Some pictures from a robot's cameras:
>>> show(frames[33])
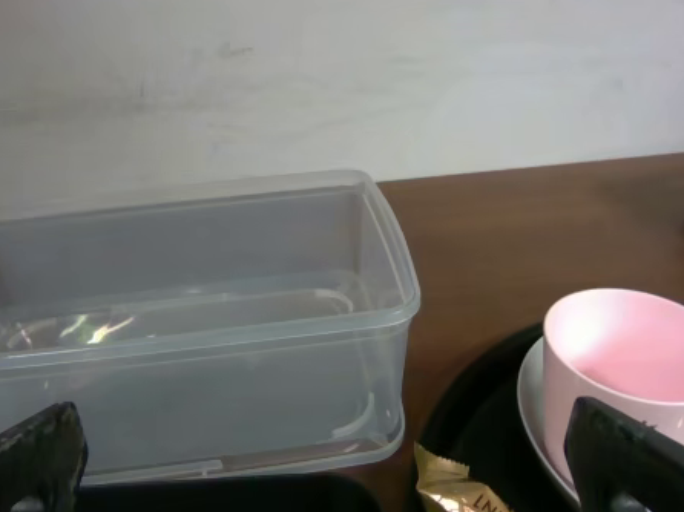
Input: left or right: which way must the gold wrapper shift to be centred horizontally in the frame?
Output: Left
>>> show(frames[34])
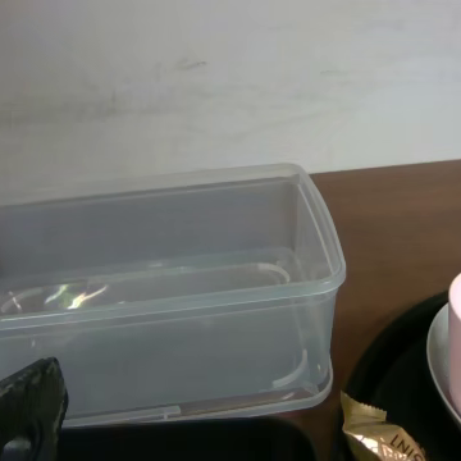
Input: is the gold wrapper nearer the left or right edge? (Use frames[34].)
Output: Right
